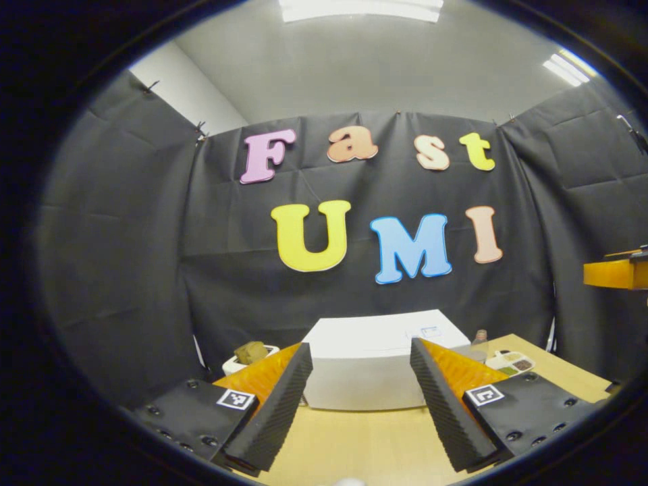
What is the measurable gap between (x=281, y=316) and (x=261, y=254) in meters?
0.320

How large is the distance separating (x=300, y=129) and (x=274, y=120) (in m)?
0.240

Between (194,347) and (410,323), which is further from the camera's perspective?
(194,347)

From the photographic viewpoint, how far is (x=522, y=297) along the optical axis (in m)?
0.740

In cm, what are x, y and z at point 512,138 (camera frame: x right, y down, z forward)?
(123.0, -84.3, 86.5)

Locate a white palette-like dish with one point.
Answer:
[511, 363]

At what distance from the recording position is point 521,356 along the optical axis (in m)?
0.417

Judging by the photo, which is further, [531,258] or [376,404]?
[531,258]

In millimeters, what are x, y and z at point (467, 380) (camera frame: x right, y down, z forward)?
(67, 78, 67)

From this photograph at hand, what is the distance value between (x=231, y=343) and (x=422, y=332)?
83.8 centimetres

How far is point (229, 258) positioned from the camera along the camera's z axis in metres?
0.918

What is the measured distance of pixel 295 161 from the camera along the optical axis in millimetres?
1072

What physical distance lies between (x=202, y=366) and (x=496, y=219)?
1798mm

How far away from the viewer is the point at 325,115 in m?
1.141

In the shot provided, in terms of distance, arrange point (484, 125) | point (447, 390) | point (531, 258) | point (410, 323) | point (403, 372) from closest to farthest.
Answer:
1. point (447, 390)
2. point (403, 372)
3. point (410, 323)
4. point (531, 258)
5. point (484, 125)

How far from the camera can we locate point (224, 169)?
1055mm

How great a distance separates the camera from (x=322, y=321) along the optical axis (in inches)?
28.96

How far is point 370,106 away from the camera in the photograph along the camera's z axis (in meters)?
2.024
